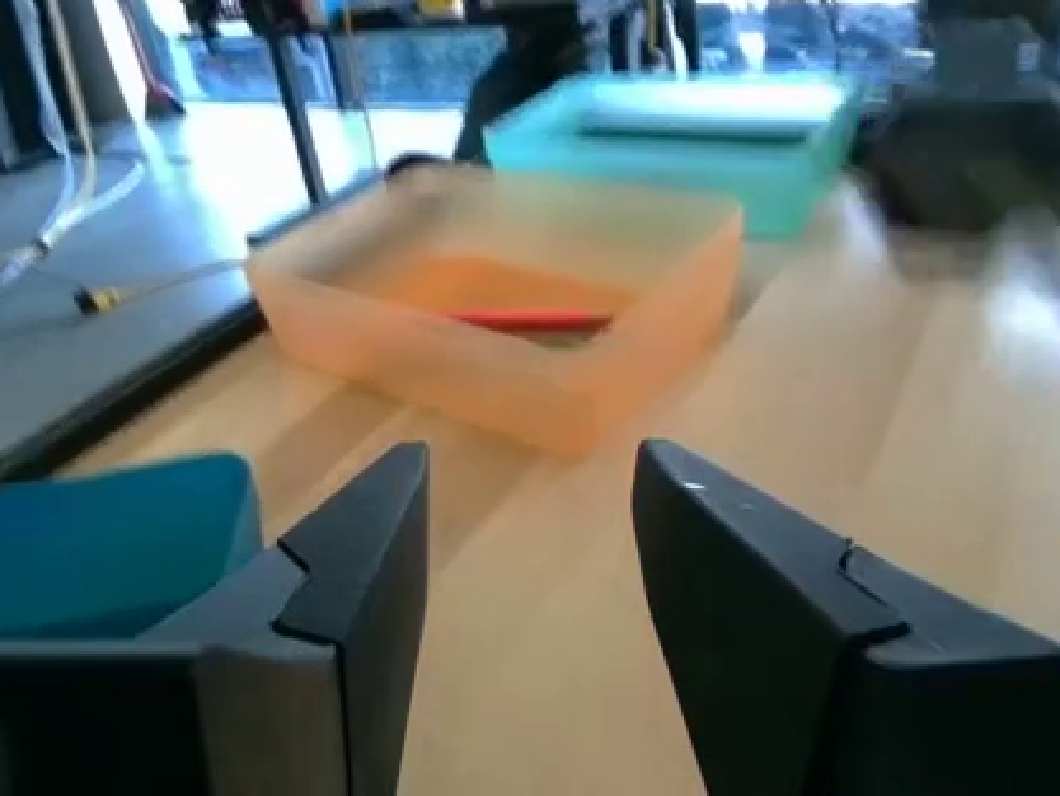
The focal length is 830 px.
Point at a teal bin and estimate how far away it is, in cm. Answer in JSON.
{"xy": [702, 123], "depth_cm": 72.6}
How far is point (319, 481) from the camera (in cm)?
42.3
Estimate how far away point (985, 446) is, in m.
0.366
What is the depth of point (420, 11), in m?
2.247
